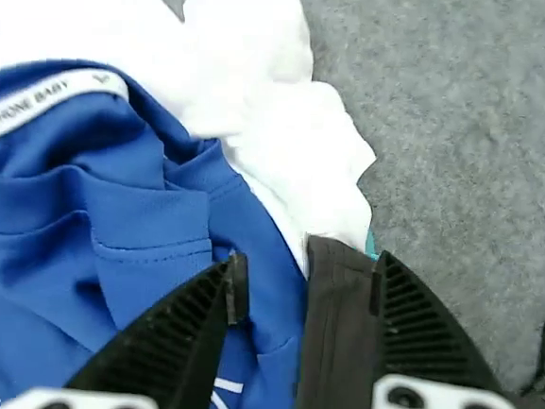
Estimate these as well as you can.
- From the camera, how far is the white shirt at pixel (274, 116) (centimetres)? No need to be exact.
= 25
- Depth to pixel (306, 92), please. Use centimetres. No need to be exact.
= 26
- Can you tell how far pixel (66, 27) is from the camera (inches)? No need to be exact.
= 10
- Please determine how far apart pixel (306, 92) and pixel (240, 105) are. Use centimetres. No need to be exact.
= 4
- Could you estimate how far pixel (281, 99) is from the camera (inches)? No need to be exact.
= 10
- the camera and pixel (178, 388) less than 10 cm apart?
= yes
